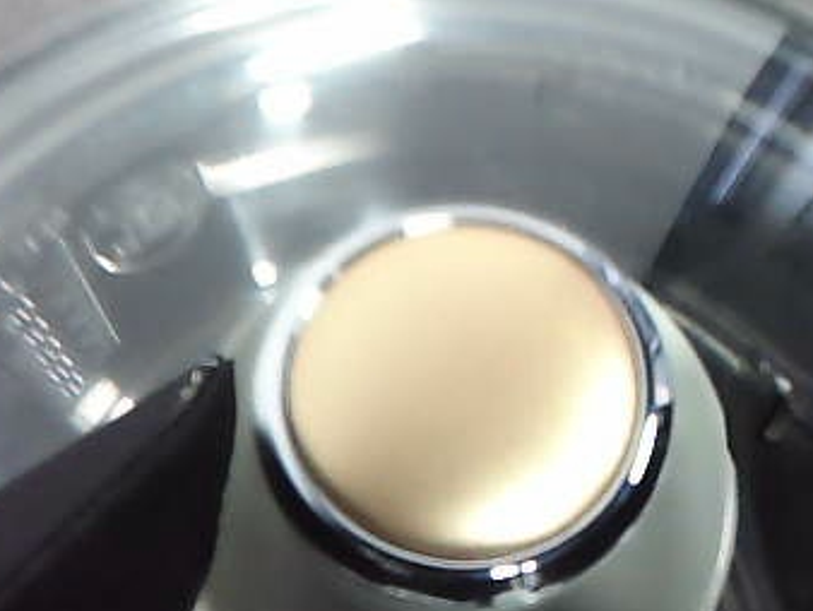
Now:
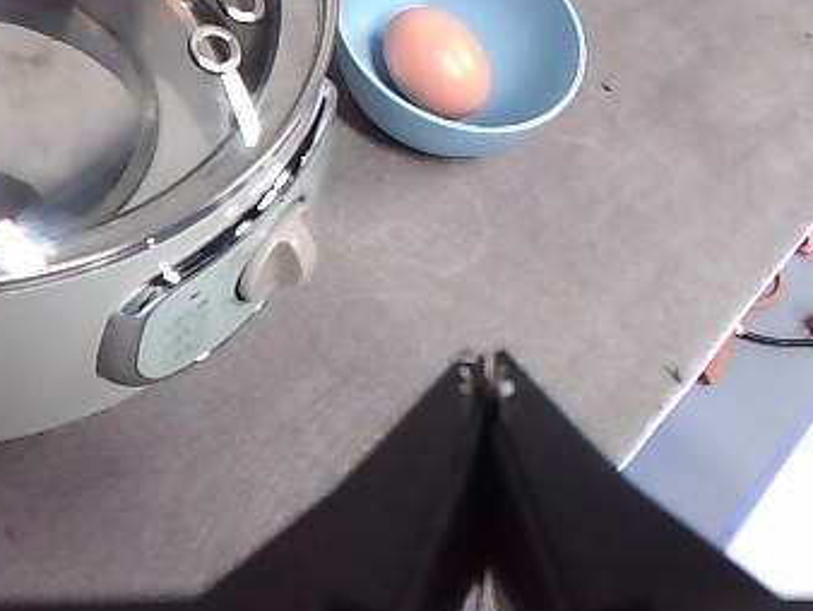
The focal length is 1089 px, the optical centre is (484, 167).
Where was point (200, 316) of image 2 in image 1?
out of view
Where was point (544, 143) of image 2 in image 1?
out of view
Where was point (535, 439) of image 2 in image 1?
on the gripper
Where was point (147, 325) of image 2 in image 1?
out of view
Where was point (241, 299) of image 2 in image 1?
out of view
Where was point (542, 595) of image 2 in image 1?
on the gripper
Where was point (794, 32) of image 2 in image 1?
out of view
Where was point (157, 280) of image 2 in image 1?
out of view
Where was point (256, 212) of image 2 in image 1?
out of view
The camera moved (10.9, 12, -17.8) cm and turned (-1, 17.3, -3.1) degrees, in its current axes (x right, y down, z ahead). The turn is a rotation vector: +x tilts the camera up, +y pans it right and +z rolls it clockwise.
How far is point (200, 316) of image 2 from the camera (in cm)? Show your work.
Match in image 1: out of view, so can't triangulate
Depth by eye ≈ 35.0 cm
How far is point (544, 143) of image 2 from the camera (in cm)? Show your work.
Match in image 1: out of view, so can't triangulate
Depth by eye ≈ 54.5 cm
